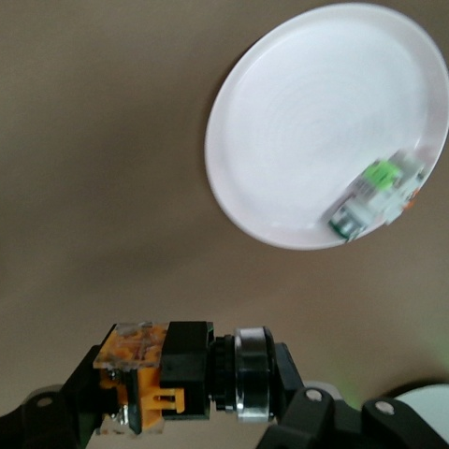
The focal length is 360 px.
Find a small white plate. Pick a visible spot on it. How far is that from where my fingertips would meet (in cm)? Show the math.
Where the fingertips would meet: at (188, 357), depth ≈ 16.4 cm
Small white plate: at (342, 88), depth ≈ 26.5 cm
Ahead = object depth − fingertip depth = 26.5 − 16.4 = 10.1 cm
Right of the fingertips ≈ 10.7 cm
Down from the fingertips ≈ -16.1 cm
Straight-line distance = √(ahead² + right² + down²) = √(10.1² + 10.7² + (-16.1)²) = 21.8 cm
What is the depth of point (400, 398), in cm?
46.3
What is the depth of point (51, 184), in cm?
28.5
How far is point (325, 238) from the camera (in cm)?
31.8
